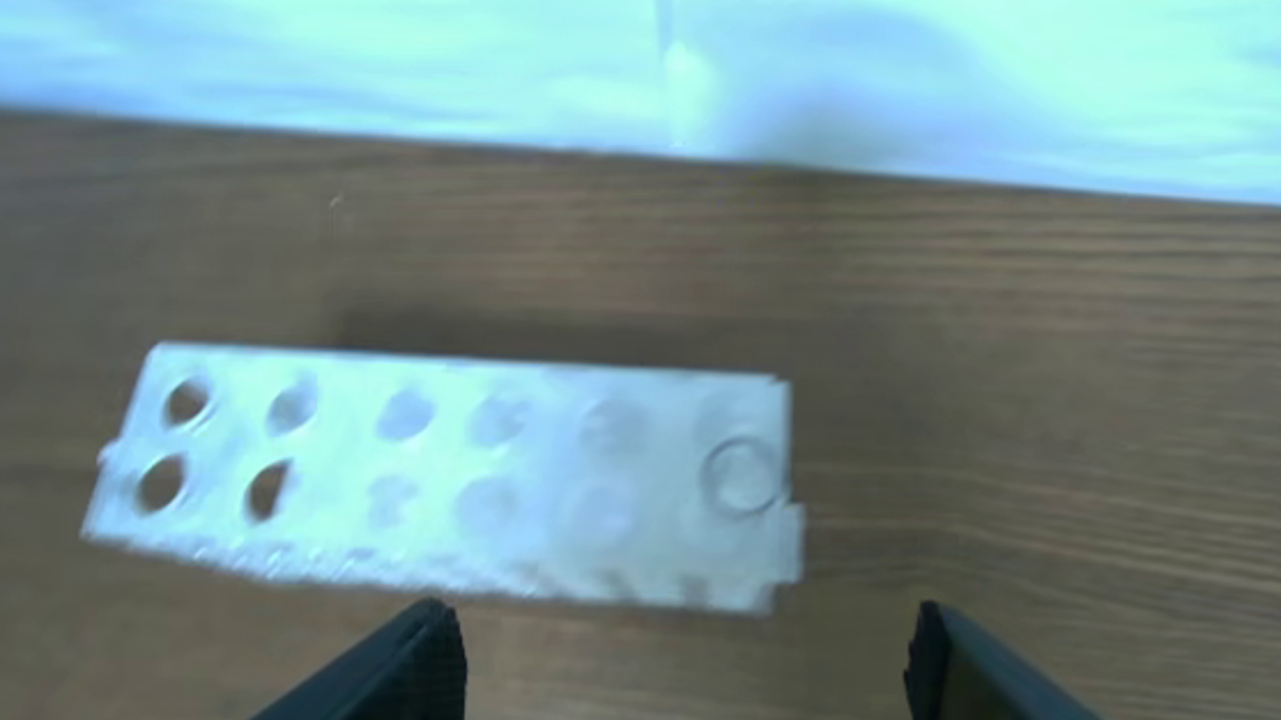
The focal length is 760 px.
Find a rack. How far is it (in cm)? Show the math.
Location: (447, 465)
Endpoints: (100, 453), (791, 495)
Size in pixels = √((791 − 100)² + (495 − 453)²) = 692 px
Actual size ≈ 18.3 cm
Depth = focal length × actual size ÷ size in pixels = 760 × 18.3 ÷ 692 = 20.1 cm
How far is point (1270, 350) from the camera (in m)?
0.30
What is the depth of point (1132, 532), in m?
0.28
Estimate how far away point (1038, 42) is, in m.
0.26
